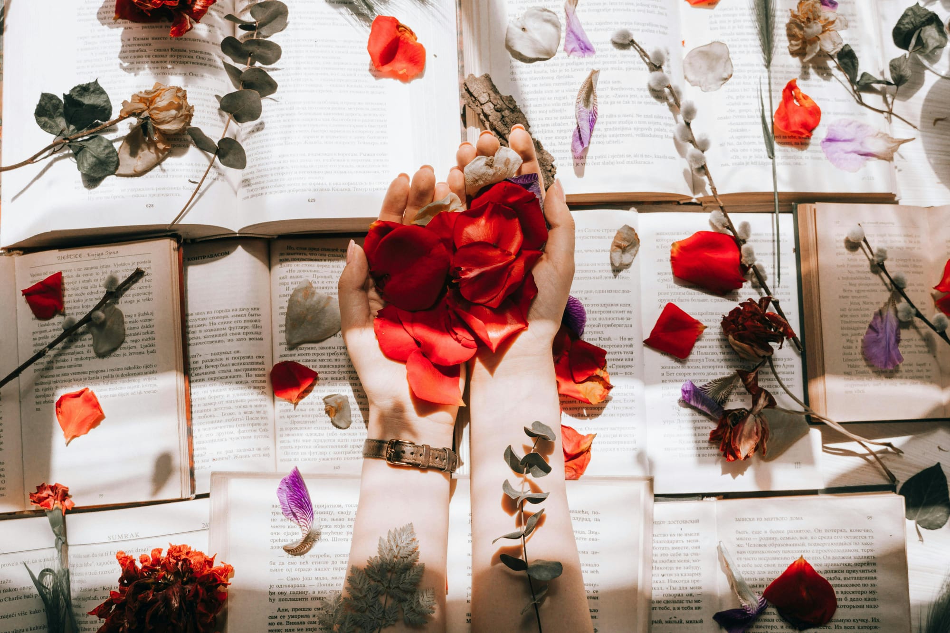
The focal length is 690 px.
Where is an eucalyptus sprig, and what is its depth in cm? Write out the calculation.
Location: (530, 522)
Endpoints: (526, 427), (539, 632)
Apparent size = √((539 - 526)² + (632 - 427)²) = 205 px
Actual size ≈ 12.5 cm
Distance from the camera = focal length × actual size / apparent size = 690 × 12.5 / 205 = 42.1 cm
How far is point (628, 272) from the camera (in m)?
0.489
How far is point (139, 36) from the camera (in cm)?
48.1
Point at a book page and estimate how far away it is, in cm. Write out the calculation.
Location: (713, 362)
Endpoints: (700, 214), (726, 489)
Apparent size = √((726 - 700)² + (489 - 214)²) = 276 px
Actual size ≈ 19.3 cm
Distance from the camera = focal length × actual size / apparent size = 690 × 19.3 / 276 = 48.2 cm
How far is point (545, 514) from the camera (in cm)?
43.4
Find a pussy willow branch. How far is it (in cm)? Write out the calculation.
Location: (715, 192)
Endpoints: (635, 41), (798, 349)
Apparent size = √((798 - 635)² + (349 - 41)²) = 348 px
Actual size ≈ 24.1 cm
Distance from the camera = focal length × actual size / apparent size = 690 × 24.1 / 348 = 47.8 cm
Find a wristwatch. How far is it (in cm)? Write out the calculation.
Location: (411, 454)
Endpoints: (363, 446), (458, 462)
Apparent size = √((458 - 363)² + (462 - 446)²) = 96 px
Actual size ≈ 6.1 cm
Distance from the camera = focal length × actual size / apparent size = 690 × 6.1 / 96 = 43.8 cm
